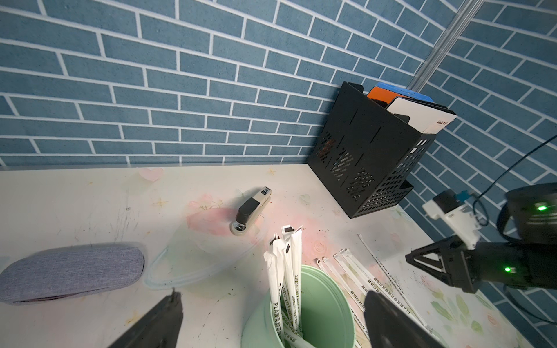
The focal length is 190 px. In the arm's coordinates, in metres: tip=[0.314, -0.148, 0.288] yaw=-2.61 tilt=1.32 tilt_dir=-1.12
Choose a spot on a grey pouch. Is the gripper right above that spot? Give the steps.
Grey pouch: at (80, 271)
Going straight down, the gripper lands: below the picture
Error right in the picture ~ -0.213 m
Error up in the picture ~ 0.097 m
Picture right, in the arm's axes = (cos(yaw), sin(yaw)) = (cos(-2.61), sin(-2.61)) = (-0.862, -0.507)
Picture up, in the arm's axes = (-sin(yaw), cos(yaw)) = (0.507, -0.862)
Move = error right * picture right + error up * picture up = -0.213 * (-0.862, -0.507) + 0.097 * (0.507, -0.862) = (0.233, 0.024) m
Target = tip + move = (0.314, -0.148) + (0.233, 0.024) = (0.547, -0.124) m
Distance to move = sqrt(0.233**2 + 0.024**2) = 0.234 m
Lined up (within 0.02 m)? 0.234 >= 0.02, so no
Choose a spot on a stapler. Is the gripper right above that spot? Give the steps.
Stapler: at (252, 207)
Going straight down, the gripper lands: below the picture
Error right in the picture ~ 0.024 m
Error up in the picture ~ 0.256 m
Picture right, in the arm's axes = (cos(yaw), sin(yaw)) = (cos(-2.61), sin(-2.61)) = (-0.862, -0.507)
Picture up, in the arm's axes = (-sin(yaw), cos(yaw)) = (0.507, -0.862)
Move = error right * picture right + error up * picture up = 0.024 * (-0.862, -0.507) + 0.256 * (0.507, -0.862) = (0.109, -0.233) m
Target = tip + move = (0.314, -0.148) + (0.109, -0.233) = (0.423, -0.381) m
Distance to move = sqrt(0.109**2 + (-0.233)**2) = 0.257 m
Lined up (within 0.02 m)? 0.257 >= 0.02, so no
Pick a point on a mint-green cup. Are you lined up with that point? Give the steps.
Mint-green cup: at (337, 324)
Going straight down, the gripper lands: below the picture
Error right in the picture ~ 0.132 m
Error up in the picture ~ 0.037 m
Picture right, in the arm's axes = (cos(yaw), sin(yaw)) = (cos(-2.61), sin(-2.61)) = (-0.862, -0.507)
Picture up, in the arm's axes = (-sin(yaw), cos(yaw)) = (0.507, -0.862)
Move = error right * picture right + error up * picture up = 0.132 * (-0.862, -0.507) + 0.037 * (0.507, -0.862) = (-0.095, -0.099) m
Target = tip + move = (0.314, -0.148) + (-0.095, -0.099) = (0.219, -0.247) m
Distance to move = sqrt((-0.095)**2 + (-0.099)**2) = 0.137 m
Lined up (within 0.02 m)? 0.137 >= 0.02, so no
